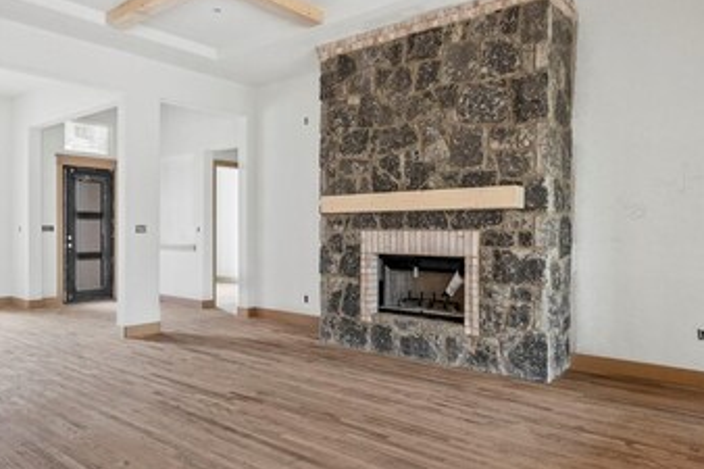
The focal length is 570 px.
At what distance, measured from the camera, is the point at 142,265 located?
6.03 m

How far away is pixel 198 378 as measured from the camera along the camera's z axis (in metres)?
4.33

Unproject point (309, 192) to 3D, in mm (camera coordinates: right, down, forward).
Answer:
(-540, -506, 6861)

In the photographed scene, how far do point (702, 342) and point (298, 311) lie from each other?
4.15m

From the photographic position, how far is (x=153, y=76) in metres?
6.17

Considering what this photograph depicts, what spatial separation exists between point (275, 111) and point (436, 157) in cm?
293

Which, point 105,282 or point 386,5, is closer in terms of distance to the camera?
point 386,5

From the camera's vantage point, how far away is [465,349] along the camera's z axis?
15.9 feet

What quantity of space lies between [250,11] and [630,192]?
362cm

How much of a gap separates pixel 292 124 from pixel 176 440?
187 inches

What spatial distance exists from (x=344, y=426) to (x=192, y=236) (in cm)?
577

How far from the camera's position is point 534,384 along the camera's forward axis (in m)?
4.42

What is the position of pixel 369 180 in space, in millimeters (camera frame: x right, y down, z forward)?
(153, -527, 5539)

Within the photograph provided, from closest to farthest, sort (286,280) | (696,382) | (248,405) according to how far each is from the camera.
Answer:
(248,405) → (696,382) → (286,280)

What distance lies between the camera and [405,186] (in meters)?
5.28

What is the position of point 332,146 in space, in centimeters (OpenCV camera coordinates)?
(-22, -90, 584)

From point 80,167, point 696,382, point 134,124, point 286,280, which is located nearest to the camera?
point 696,382

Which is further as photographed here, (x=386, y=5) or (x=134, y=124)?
(x=134, y=124)

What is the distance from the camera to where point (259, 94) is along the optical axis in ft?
24.4

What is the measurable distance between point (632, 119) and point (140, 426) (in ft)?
14.0

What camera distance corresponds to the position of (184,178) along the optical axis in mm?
8773

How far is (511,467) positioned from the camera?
9.35 ft

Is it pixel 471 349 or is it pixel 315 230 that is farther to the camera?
pixel 315 230
